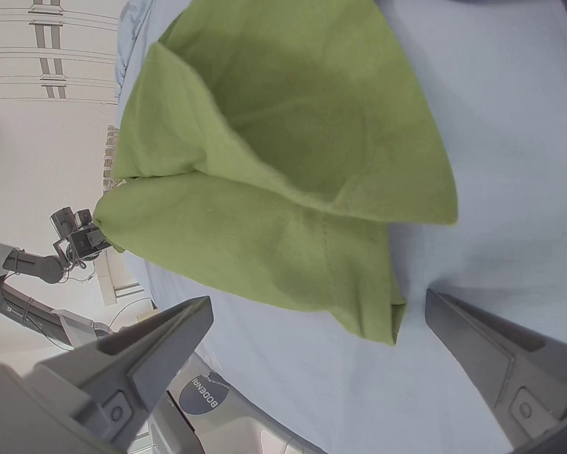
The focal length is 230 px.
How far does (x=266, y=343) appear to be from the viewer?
17.7cm

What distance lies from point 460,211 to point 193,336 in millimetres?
109

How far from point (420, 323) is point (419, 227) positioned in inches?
1.63

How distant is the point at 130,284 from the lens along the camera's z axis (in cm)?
303.3

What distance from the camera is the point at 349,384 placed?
12.0cm

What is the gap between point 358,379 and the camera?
0.114 m

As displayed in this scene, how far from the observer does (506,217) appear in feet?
0.176

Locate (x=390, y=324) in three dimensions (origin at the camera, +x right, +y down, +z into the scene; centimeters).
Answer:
(4.2, 4.1, 8.6)

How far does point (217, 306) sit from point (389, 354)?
0.182m

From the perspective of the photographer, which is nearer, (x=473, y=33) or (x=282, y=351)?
(x=473, y=33)

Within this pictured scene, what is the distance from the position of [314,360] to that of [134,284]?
11.934ft

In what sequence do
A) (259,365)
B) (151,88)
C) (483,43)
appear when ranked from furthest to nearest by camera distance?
(259,365) > (151,88) > (483,43)

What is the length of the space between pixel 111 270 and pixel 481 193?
3.729m

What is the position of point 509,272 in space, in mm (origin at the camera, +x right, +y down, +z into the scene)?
(74, 19, 55)

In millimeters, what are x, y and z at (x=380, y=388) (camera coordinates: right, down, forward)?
(48, 87, 104)

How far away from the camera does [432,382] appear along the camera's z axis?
3.23 inches

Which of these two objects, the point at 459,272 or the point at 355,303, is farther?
the point at 355,303

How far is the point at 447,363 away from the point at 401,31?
0.138m

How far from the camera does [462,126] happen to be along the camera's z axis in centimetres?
5.8

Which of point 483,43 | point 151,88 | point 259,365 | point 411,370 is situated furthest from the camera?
point 259,365

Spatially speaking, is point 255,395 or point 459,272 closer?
point 459,272

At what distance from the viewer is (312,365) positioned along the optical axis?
0.463 ft

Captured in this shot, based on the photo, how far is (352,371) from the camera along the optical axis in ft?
0.380
